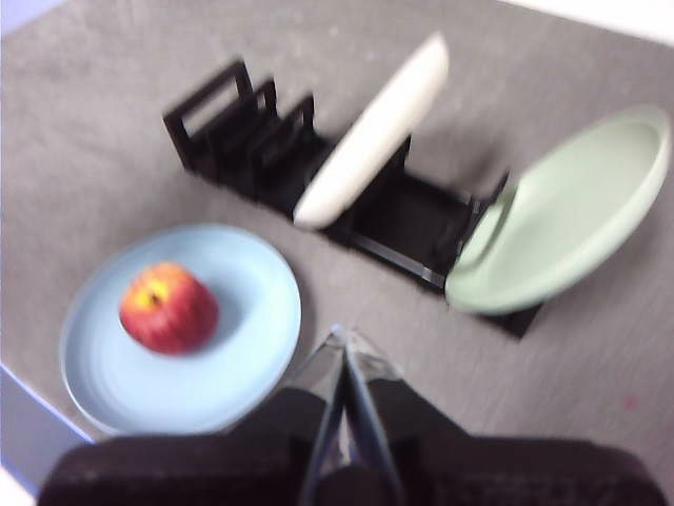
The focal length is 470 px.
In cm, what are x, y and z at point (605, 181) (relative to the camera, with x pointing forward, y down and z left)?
(36.9, -5.4, -20.0)

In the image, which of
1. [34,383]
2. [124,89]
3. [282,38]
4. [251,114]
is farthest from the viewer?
[282,38]

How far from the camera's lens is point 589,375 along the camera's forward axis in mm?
393

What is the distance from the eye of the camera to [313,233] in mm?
487

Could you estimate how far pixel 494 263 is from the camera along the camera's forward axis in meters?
0.426

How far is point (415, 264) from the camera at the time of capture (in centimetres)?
43.7

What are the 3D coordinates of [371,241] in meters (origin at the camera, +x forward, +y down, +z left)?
(0.454, -0.009, -0.025)

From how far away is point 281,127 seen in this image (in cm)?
49.9

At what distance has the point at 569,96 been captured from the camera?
593 millimetres

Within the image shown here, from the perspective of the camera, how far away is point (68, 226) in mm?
500

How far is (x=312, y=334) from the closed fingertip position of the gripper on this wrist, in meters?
0.295

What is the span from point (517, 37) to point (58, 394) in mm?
697

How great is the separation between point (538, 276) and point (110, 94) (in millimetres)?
586

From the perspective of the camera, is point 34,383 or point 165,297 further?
point 34,383

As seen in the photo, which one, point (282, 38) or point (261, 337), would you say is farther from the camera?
point (282, 38)

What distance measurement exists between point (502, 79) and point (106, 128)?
504 millimetres

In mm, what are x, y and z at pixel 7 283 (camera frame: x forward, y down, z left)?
(463, 31, 328)

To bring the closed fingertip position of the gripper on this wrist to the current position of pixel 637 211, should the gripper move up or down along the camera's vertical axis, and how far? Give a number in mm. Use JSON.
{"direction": "up", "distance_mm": 50}

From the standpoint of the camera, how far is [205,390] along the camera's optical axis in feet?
1.280

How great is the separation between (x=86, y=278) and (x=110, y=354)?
9.5cm

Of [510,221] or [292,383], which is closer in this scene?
[292,383]

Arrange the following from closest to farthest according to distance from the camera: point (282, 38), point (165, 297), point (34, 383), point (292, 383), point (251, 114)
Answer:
point (292, 383) < point (165, 297) < point (34, 383) < point (251, 114) < point (282, 38)

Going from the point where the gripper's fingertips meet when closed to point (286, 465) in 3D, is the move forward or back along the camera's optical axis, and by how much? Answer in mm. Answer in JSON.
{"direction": "back", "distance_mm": 78}

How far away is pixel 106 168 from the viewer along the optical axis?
0.548 metres

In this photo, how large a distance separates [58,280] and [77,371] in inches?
4.60

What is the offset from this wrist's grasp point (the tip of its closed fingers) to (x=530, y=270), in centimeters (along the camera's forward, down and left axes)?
(22.4, -1.2, -13.9)

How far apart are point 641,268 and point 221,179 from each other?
1.412ft
